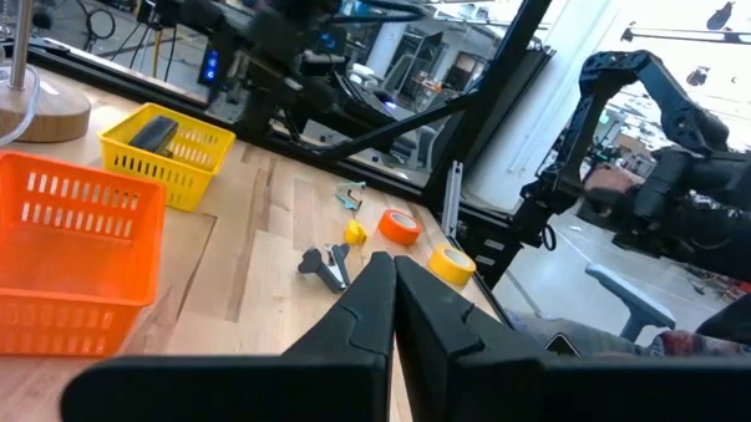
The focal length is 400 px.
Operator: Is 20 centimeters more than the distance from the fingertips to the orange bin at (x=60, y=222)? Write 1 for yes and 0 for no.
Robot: 0
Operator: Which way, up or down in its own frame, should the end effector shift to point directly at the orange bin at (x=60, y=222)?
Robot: down
